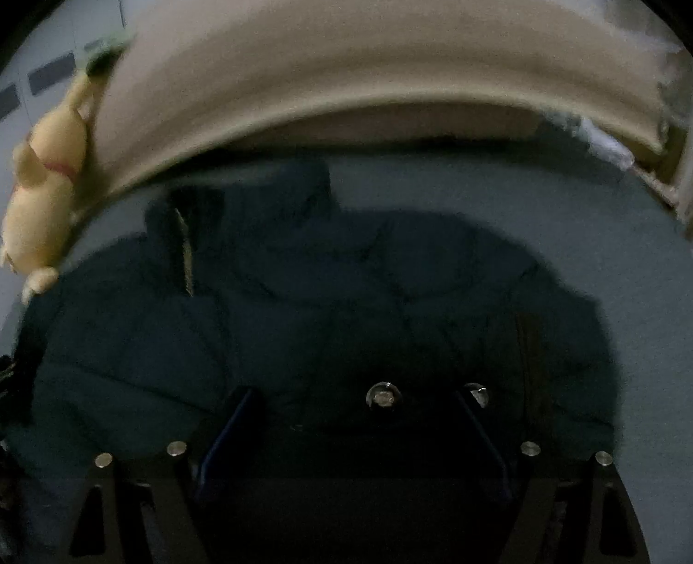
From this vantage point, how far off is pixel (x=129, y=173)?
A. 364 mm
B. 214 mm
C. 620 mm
A
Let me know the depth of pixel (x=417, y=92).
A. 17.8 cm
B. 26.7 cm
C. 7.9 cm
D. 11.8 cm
B
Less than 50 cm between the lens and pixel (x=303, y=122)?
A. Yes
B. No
A
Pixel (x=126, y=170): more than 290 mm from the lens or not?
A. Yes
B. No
A
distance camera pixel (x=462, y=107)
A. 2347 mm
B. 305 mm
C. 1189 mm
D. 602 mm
B
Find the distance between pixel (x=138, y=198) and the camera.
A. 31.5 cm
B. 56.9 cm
A
